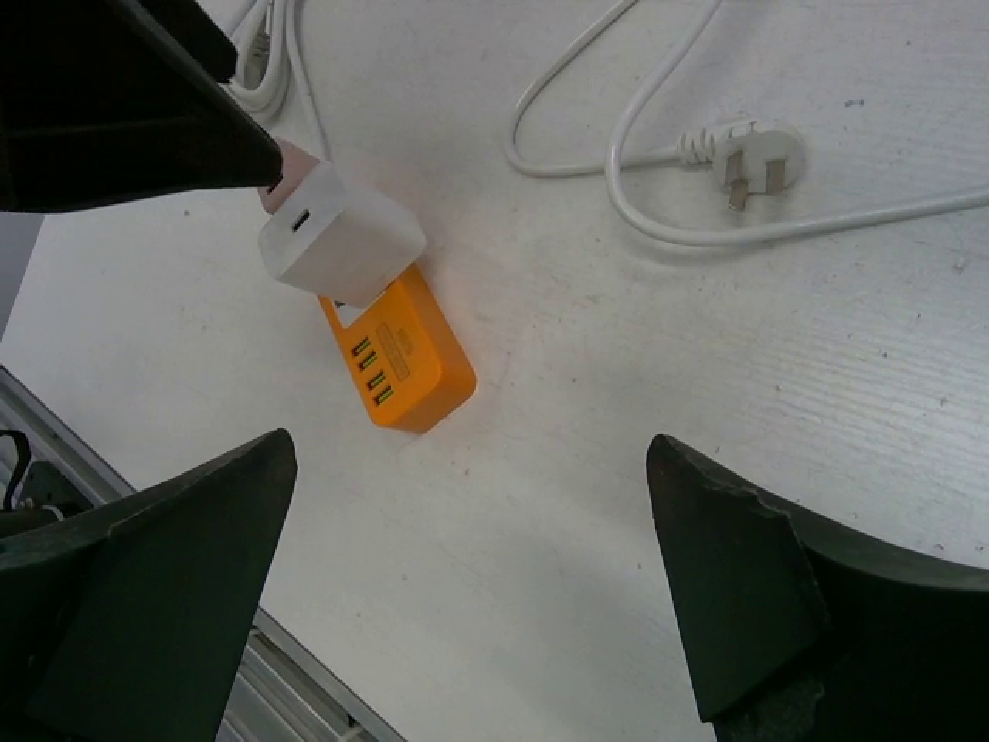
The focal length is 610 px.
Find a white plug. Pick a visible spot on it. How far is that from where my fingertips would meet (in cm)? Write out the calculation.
Where the fingertips would meet: pixel (469, 447), depth ≈ 14.9 cm
White plug: pixel (761, 158), depth ≈ 23.6 cm
Ahead = object depth − fingertip depth = 23.6 − 14.9 = 8.7 cm
Right of the fingertips ≈ 11.1 cm
Down from the fingertips ≈ -10.4 cm
Total distance = √(ahead² + right² + down²) = √(8.7² + 11.1² + (-10.4)²) = 17.5 cm
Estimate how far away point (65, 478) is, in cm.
51.1
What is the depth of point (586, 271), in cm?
28.8
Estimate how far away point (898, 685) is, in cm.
6.0
